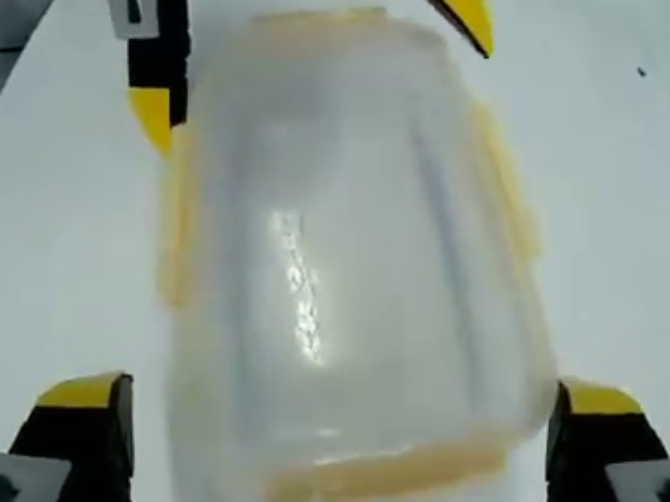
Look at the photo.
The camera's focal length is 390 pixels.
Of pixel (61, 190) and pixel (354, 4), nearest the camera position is pixel (61, 190).
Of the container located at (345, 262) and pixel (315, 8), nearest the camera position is the container located at (345, 262).
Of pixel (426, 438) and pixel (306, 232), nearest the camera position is pixel (426, 438).
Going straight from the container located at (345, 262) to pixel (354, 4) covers 20.8 cm.
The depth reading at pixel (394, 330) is 17.4 cm.
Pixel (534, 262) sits 18.6 cm from the camera.
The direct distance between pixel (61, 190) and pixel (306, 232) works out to 15.6 cm.
